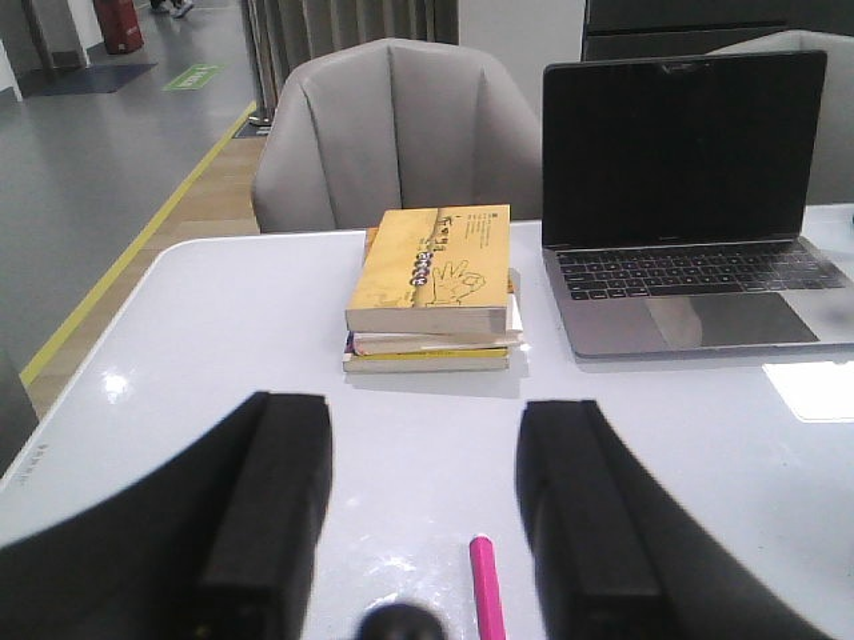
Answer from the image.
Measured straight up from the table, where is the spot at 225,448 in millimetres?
321
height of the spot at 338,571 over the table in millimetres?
0
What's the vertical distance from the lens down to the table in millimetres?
382
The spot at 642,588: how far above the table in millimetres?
316
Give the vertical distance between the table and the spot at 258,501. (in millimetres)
318
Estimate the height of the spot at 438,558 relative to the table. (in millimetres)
0
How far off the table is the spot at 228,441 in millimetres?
320
